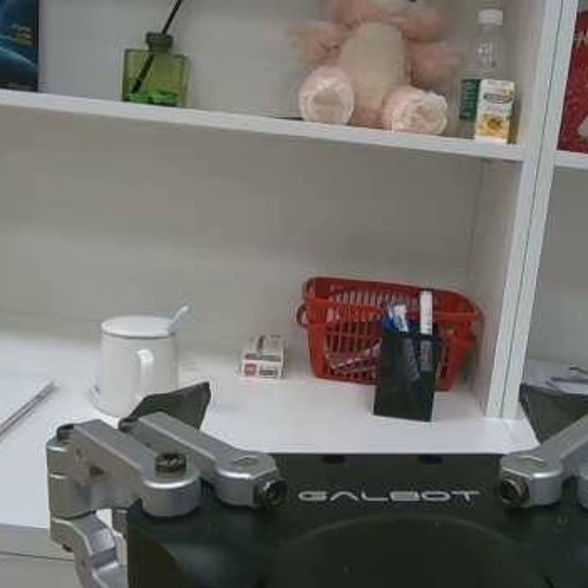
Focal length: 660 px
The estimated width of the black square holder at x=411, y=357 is 7 cm.
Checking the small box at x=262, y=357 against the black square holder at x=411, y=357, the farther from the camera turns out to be the small box.
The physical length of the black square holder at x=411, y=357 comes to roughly 11 cm.
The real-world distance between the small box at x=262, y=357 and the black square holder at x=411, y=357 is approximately 23 cm.
